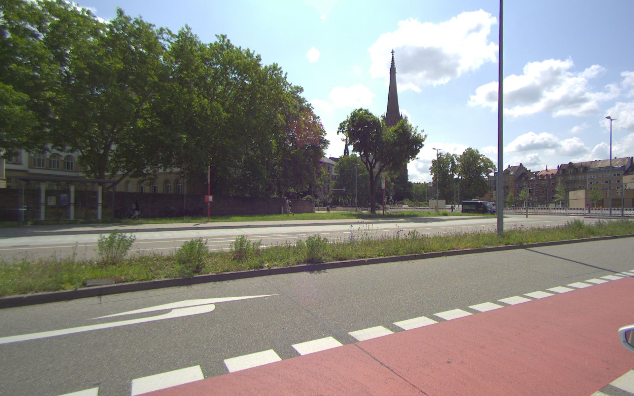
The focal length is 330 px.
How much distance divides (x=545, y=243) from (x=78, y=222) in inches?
890

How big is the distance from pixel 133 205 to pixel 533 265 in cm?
2868

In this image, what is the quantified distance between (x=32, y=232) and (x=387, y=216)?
72.9 ft

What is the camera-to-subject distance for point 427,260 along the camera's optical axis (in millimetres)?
7850

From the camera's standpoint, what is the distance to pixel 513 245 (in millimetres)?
10567

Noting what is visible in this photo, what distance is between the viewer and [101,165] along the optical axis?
28669 millimetres

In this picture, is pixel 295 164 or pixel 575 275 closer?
pixel 575 275

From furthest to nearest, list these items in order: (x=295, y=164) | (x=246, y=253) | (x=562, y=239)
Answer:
(x=295, y=164), (x=562, y=239), (x=246, y=253)

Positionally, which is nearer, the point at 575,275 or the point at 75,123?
the point at 575,275

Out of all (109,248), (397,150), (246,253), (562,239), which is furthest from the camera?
(397,150)

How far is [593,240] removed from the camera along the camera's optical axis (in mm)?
12288

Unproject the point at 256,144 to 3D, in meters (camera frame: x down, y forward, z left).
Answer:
(-5.69, 34.36, 6.71)

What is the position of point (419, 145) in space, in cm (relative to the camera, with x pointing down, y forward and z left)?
(-541, 3308, -1015)

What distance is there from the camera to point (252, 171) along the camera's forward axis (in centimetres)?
3817

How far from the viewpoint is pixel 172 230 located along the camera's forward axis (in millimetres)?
16789

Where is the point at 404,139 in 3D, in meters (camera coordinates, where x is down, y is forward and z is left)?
(-5.94, 33.13, -8.64)

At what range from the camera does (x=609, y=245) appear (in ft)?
36.3

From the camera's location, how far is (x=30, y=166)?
52.5 meters

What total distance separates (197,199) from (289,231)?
2204 cm

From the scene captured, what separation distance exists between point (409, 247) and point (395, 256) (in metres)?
0.72

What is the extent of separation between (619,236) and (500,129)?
7464mm

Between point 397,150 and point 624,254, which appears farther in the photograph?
point 397,150

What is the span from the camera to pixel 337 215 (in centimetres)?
2641
